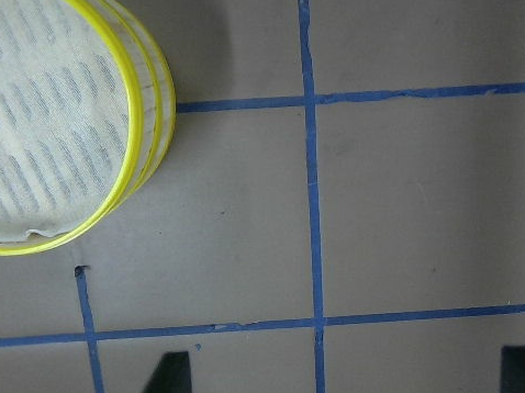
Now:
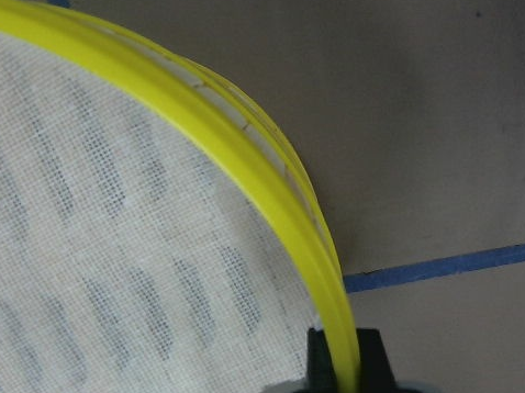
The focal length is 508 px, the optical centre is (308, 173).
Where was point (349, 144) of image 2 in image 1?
[180, 28]
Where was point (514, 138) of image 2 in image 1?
[271, 36]
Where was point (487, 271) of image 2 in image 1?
[254, 110]
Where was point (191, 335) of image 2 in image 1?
[66, 85]
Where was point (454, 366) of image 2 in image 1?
[233, 163]
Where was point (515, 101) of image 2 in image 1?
[273, 15]
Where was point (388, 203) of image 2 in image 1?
[200, 64]
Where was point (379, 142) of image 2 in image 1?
[196, 29]
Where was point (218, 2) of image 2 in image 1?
out of view
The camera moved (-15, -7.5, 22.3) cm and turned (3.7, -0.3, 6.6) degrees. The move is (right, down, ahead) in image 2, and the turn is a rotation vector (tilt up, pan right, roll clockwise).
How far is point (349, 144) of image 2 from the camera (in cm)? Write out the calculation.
Match in image 1: (180, 28)
Lens distortion: small
With the camera's turn undone = (180, 28) rotated by (-3.7, 0.3, -6.6) degrees = (171, 78)
Parallax in x = 171 - 349 = -178 px
Pixels from centre = 171 - 308 = -137 px
Depth = (focal length * move right - pixels from centre * move ahead) / parallax = (508 * (-15) - (-137) * 22.3) / (-178) = (-7620 - (-3055.1)) / (-178) = -4564.9 / (-178) = 25.6 cm
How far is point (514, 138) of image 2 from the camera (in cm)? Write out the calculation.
Match in image 1: (271, 36)
Lens distortion: small
With the camera's turn undone = (271, 36) rotated by (-3.7, 0.3, -6.6) degrees = (261, 76)
Parallax in x = 261 - 514 = -253 px
Pixels from centre = 261 - 308 = -47 px
Depth = (focal length * move right - pixels from centre * move ahead) / parallax = (508 * (-15) - (-47) * 22.3) / (-253) = (-7620 - (-1048.1)) / (-253) = -6571.9 / (-253) = 26.0 cm
